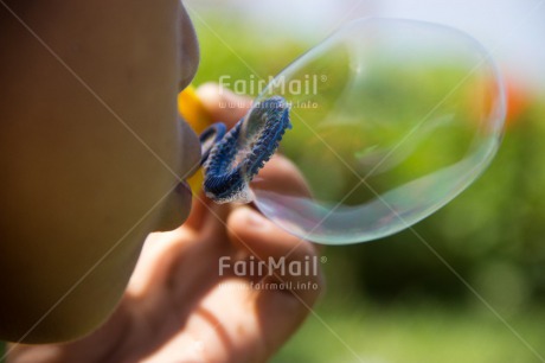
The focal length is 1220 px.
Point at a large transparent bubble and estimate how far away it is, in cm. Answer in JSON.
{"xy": [380, 129], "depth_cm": 32.9}
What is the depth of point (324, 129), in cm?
32.8
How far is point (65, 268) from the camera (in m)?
0.297
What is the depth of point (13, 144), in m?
0.278
